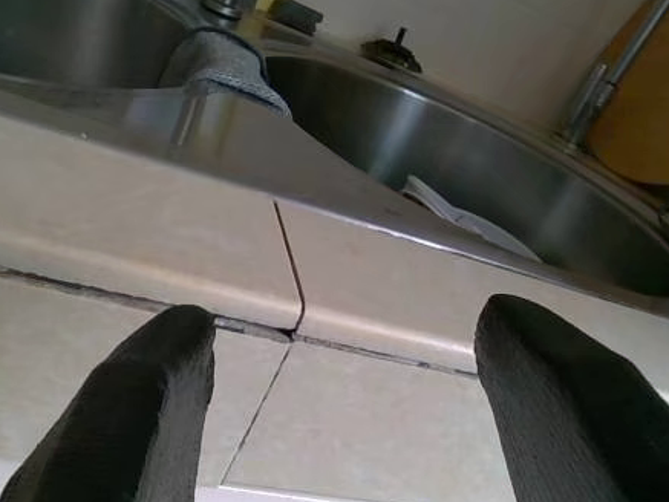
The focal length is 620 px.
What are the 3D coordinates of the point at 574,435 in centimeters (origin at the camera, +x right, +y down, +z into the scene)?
(2.7, 2.1, 7.0)

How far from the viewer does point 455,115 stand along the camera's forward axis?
0.665m

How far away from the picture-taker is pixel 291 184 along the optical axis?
0.268 m

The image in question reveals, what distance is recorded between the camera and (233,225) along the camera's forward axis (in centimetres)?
20.3

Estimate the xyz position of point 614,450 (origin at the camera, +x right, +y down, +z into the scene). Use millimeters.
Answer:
(29, 21, 65)

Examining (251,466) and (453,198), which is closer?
(251,466)

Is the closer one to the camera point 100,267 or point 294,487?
point 100,267

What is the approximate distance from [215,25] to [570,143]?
1.474 feet

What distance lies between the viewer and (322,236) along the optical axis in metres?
0.227

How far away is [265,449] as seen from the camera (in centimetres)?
20.3

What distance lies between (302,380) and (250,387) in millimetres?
16

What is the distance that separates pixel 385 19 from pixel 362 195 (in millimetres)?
482

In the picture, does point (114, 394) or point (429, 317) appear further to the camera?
point (429, 317)

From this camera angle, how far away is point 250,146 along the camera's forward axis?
0.302 metres

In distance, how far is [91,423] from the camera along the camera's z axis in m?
0.063

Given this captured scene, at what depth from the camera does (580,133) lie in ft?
2.467

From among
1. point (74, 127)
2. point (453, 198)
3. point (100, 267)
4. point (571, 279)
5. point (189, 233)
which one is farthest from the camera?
point (453, 198)

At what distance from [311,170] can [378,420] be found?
13.9cm

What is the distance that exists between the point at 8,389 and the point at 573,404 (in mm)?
153

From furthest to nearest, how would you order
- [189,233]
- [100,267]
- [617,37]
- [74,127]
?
[617,37] > [74,127] > [189,233] > [100,267]

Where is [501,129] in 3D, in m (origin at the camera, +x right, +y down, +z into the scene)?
(0.176, -0.129, 0.675)

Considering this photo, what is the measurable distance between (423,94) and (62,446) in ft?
2.090

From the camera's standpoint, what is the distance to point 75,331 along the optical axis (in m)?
0.160
